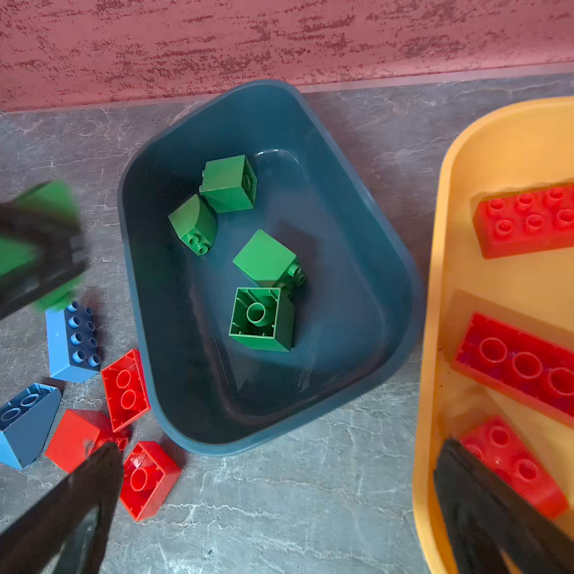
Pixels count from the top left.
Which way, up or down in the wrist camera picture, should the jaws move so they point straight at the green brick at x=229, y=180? up
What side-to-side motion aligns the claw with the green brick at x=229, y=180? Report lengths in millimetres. 34 mm to the left
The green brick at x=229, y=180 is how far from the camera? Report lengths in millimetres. around 274 mm
